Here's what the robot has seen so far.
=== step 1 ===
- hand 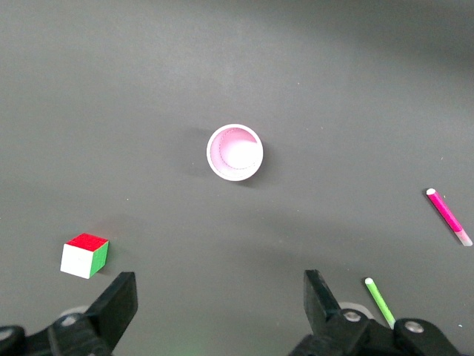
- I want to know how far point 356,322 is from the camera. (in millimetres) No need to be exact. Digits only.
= 101
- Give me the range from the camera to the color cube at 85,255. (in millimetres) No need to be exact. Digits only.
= 556
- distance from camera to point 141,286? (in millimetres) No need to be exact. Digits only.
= 623
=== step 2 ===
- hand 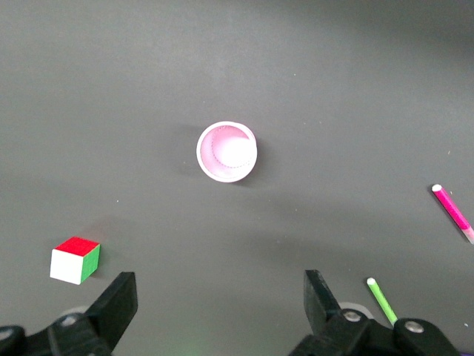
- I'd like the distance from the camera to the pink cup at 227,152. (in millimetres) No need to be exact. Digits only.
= 520
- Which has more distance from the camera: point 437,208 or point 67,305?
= point 67,305
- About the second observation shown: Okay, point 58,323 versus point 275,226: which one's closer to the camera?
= point 58,323
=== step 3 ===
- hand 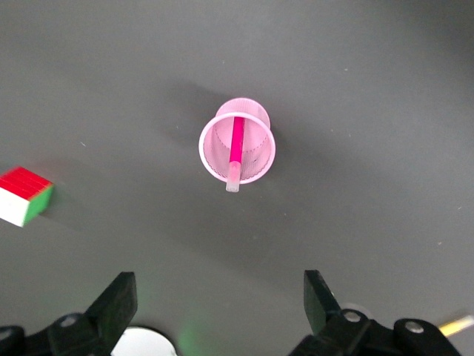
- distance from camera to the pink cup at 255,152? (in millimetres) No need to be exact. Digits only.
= 413
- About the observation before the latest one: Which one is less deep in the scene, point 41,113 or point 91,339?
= point 91,339
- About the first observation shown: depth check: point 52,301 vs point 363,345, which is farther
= point 52,301
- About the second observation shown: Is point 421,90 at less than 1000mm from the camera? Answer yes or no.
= yes
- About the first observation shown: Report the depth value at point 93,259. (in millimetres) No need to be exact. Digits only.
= 565
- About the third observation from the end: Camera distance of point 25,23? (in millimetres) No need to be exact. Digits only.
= 547
